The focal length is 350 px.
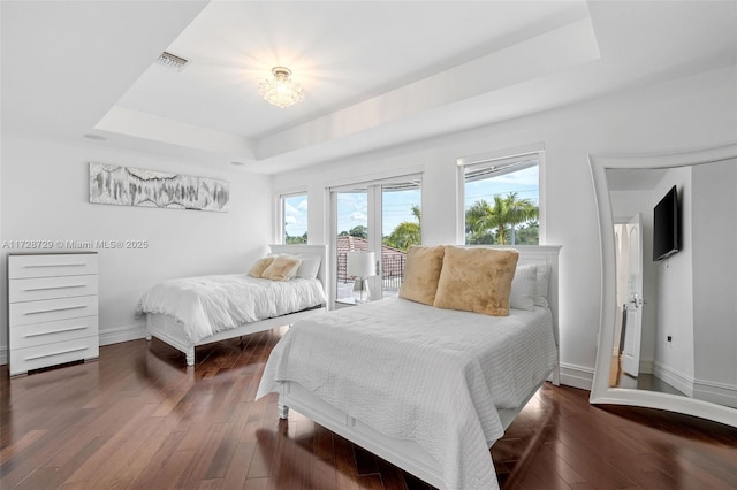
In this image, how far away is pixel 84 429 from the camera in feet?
6.99

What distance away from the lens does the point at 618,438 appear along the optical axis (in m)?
2.03

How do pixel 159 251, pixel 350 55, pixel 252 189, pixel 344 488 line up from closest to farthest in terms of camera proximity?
pixel 344 488 < pixel 350 55 < pixel 159 251 < pixel 252 189

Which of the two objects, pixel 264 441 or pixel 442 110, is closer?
pixel 264 441

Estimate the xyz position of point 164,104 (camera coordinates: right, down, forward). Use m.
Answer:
(-1.98, -1.37, 3.35)

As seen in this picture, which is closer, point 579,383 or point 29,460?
point 29,460

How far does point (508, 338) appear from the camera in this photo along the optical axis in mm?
1907

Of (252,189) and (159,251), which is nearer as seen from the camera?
(159,251)

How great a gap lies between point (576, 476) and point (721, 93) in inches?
101

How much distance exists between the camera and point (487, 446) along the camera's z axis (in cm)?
142

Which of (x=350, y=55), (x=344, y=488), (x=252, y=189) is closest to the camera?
(x=344, y=488)

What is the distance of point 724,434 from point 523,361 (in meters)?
1.28

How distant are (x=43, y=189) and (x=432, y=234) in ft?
13.5

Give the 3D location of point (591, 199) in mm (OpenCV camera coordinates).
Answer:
(1770, -361, 2748)

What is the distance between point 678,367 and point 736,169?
1273mm

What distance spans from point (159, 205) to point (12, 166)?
134 cm

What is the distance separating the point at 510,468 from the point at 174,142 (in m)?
4.23

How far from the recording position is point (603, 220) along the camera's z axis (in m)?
2.45

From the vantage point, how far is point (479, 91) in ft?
8.39

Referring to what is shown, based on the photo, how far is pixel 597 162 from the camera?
2.46 meters

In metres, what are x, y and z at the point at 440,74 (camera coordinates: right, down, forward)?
(0.57, -1.36, 2.75)

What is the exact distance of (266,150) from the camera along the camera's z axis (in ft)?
14.6

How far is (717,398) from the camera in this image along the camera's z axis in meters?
2.10
